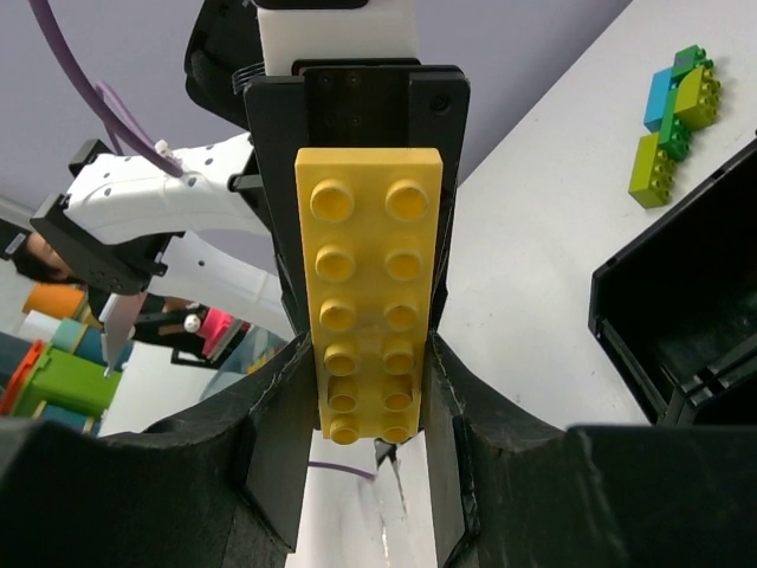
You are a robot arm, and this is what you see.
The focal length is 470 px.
Question: Which side should I shove the green brick at (651, 186) from, left or right, so it slides out of the frame across the closer side edge? Return JSON.
Answer: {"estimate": "left"}

Question: Poking the black tray at (674, 298) so it moves away from the image's vertical centre line: right or left side? Return JSON.
Answer: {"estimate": "left"}

Question: If the photo were rotated 360 degrees, which side would the green brick at (651, 186) end up on, right or left? Return JSON.
Answer: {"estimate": "right"}

